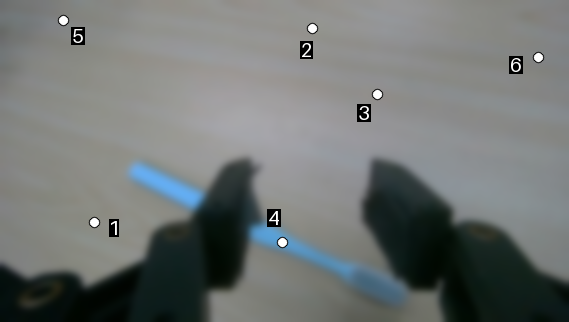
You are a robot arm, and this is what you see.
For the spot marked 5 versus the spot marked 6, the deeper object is the spot marked 5.
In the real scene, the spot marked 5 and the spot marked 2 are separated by 11.0 inches, point to point.
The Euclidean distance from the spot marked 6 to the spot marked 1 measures 12.2 inches.
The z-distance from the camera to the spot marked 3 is 7.3 inches.
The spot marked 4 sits 6.8 inches from the camera.
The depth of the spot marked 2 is 8.5 inches.
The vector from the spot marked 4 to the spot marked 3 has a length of 4.3 inches.
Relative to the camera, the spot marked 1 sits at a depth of 8.5 inches.
